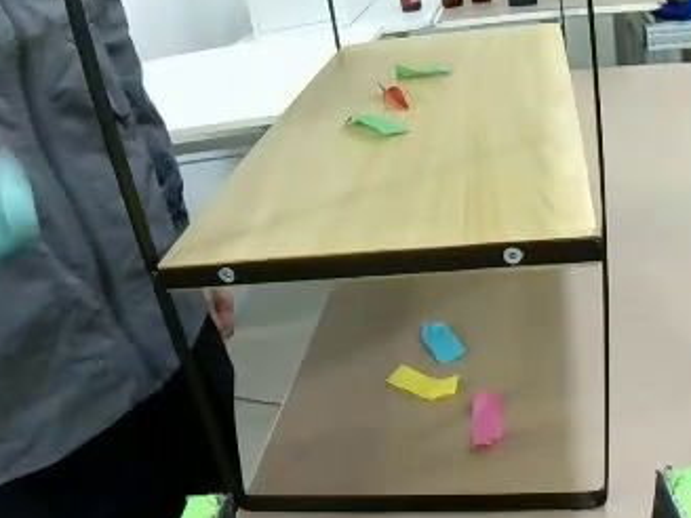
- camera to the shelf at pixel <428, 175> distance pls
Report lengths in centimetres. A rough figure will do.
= 38
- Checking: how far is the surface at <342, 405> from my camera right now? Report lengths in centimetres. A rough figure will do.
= 50
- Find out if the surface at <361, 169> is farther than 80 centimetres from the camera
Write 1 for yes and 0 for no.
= 0
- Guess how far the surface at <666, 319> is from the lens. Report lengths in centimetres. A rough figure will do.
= 50
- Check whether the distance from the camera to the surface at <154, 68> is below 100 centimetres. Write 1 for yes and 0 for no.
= 0
